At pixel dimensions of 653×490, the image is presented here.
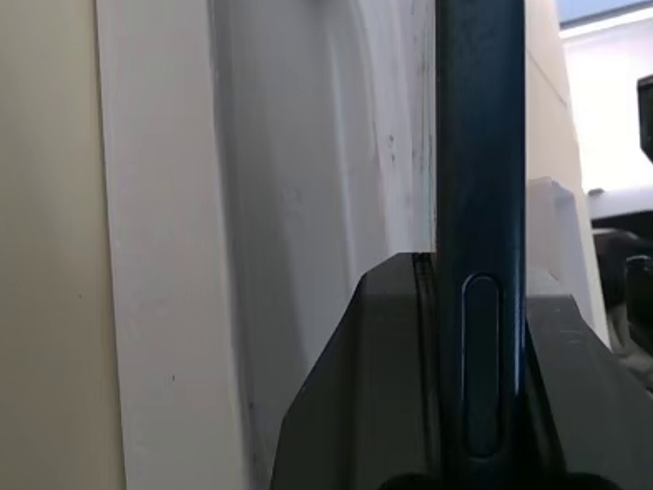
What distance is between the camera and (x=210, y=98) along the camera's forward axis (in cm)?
10.3

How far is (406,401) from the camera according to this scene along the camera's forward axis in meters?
0.064

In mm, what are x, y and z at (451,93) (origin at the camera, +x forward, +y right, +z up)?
(63, 12, 15)

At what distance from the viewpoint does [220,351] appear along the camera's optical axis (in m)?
0.099

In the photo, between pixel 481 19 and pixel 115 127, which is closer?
pixel 481 19

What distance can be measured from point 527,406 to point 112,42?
95 millimetres

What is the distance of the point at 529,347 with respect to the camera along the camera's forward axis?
0.071m

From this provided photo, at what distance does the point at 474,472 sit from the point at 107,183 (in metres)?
0.083

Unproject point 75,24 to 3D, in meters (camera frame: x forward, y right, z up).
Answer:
(0.117, -0.044, 0.039)

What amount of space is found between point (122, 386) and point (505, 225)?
7.4cm

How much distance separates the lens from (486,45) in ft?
0.206

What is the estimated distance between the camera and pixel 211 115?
10.3 centimetres

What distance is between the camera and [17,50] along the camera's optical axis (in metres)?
0.107

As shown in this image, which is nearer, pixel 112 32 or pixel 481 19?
pixel 481 19

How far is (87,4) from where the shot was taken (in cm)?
12.0

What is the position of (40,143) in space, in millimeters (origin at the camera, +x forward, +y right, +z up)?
(108, -45, 16)

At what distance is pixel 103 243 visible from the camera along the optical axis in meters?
0.117

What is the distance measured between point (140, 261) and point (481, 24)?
7.0 cm

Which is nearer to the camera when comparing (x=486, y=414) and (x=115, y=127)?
(x=486, y=414)

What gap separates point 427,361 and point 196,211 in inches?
2.01

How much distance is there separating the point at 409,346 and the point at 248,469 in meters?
0.039
